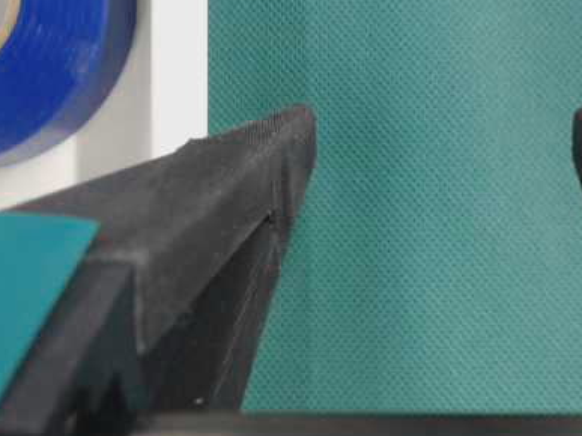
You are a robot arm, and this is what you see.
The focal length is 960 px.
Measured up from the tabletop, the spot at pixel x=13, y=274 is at 0.158 metres.
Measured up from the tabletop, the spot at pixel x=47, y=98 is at 0.020 metres.
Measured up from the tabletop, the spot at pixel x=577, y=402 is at 0.000 metres.
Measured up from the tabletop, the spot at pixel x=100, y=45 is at 0.019 metres.
